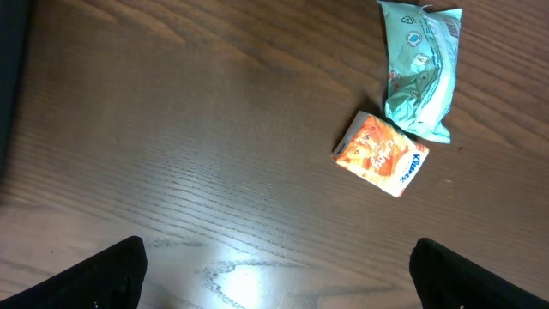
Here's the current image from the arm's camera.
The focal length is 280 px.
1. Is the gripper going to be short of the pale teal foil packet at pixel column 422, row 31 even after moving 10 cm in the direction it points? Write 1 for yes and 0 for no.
1
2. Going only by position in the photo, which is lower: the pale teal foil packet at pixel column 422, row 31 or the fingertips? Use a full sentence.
In the photo, the fingertips appear lower than the pale teal foil packet at pixel column 422, row 31.
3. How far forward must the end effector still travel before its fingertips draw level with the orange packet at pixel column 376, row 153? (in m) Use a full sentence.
Along the gripper's pointing direction, the orange packet at pixel column 376, row 153 lies ahead of the fingertips by 0.152 m.
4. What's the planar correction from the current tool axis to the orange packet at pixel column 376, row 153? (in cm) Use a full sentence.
The sideways and vertical offset from the gripper's axis to the orange packet at pixel column 376, row 153 is 8.8 cm right and 3.5 cm down.
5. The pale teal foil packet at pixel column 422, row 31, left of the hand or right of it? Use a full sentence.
With respect to the fingers, the pale teal foil packet at pixel column 422, row 31 is located on the right.
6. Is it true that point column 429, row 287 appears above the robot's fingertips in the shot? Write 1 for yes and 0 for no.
0.
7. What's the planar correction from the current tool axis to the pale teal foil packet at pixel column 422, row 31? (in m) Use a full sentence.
The sideways and vertical offset from the gripper's axis to the pale teal foil packet at pixel column 422, row 31 is 0.120 m right and 0.064 m up.
